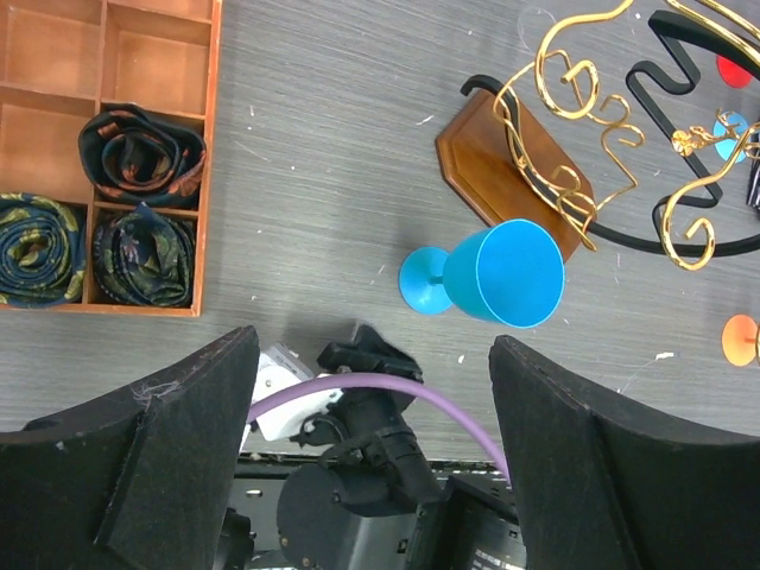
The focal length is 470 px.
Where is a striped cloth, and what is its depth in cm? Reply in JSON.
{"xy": [43, 260], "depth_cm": 36.9}
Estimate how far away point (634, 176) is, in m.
0.61
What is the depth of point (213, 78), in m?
0.40
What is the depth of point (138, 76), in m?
0.42
